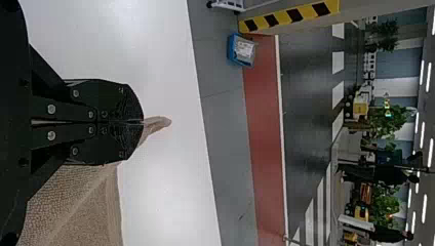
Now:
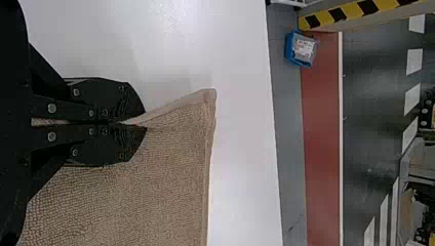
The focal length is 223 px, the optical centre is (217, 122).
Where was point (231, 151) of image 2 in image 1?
[161, 138]
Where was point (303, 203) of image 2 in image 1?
[251, 192]
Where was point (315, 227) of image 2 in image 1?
[263, 212]
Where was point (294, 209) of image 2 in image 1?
[243, 198]
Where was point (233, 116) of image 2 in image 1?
[161, 110]
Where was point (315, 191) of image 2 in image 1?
[261, 180]
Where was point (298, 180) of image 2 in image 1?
[245, 172]
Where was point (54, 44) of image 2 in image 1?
out of view
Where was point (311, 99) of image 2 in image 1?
[253, 97]
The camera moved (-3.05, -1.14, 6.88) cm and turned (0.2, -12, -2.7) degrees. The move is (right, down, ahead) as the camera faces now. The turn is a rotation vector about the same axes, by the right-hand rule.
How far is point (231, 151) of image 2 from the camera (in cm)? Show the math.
Same point in image 1: (161, 138)
Lens distortion: small
With the camera's turn undone = (161, 138) rotated by (-0.2, 12, 2.7) degrees = (208, 137)
Disparity in x = 208 - 231 = -23 px
Pixels from centre = 208 - 217 = -9 px
Depth = (focal length * move right - pixels from centre * move ahead) / disparity = (223 * (-3.05) - (-9) * 6.88) / (-23) = (-680.15 - (-61.92)) / (-23) = -618.23 / (-23) = 26.9 cm
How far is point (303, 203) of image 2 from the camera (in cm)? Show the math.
Same point in image 1: (251, 192)
Lens distortion: small
With the camera's turn undone = (251, 192) rotated by (-0.2, 12, 2.7) degrees = (298, 199)
Disparity in x = 298 - 303 = -5 px, too small to triangulate
Depth by eye: about 207.1 cm
